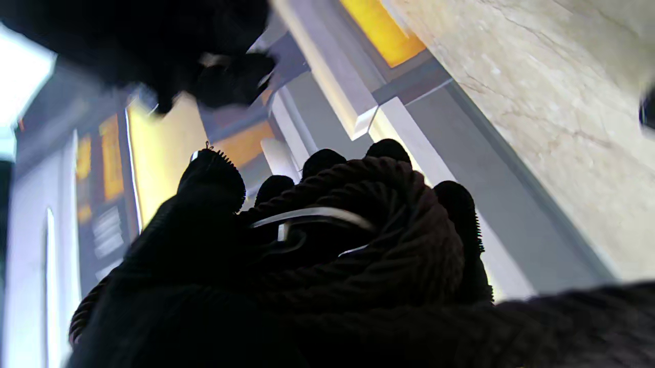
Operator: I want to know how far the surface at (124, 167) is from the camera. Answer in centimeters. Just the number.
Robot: 65.4
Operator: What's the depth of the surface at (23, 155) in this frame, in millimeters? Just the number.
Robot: 855
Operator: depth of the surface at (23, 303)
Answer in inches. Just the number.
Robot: 26.1
